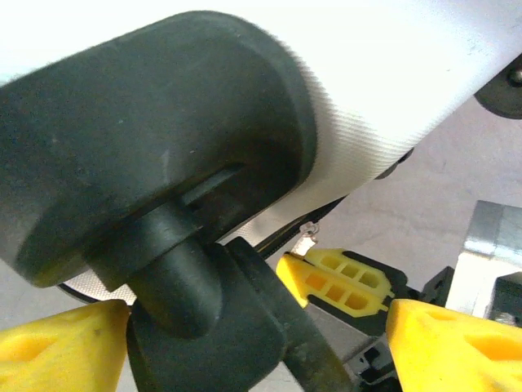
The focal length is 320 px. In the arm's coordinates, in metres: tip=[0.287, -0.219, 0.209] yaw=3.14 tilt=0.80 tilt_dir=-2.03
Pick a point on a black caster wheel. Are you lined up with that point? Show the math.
Black caster wheel: pixel (203, 327)
Going straight down, the gripper lands at: (259, 318)
Offset right in the image: about -0.021 m
Offset up in the image: about 0.001 m
Image right, in the arm's axes = (cos(yaw), sin(yaw)) = (cos(3.14), sin(3.14)) = (-1.000, 0.002)
Image up, in the arm's axes = (-sin(yaw), cos(yaw)) = (-0.002, -1.000)
Move = offset right * image right + offset up * image up = -0.021 * (-1.000, 0.002) + 0.001 * (-0.002, -1.000) = (0.021, -0.001) m
New position = tip + move = (0.287, -0.219) + (0.021, -0.001) = (0.308, -0.220) m
Length of the move = sqrt(0.021^2 + (-0.001)^2) = 0.021 m
Lined up (within 0.02 m)? 0.021 >= 0.02, so no
